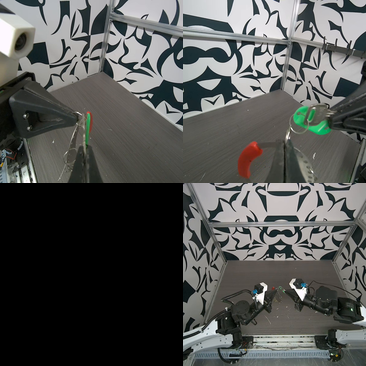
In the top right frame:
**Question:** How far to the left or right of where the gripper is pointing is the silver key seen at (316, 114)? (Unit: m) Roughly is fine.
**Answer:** right 0.03 m

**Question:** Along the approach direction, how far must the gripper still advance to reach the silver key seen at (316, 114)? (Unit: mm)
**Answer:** ~14 mm

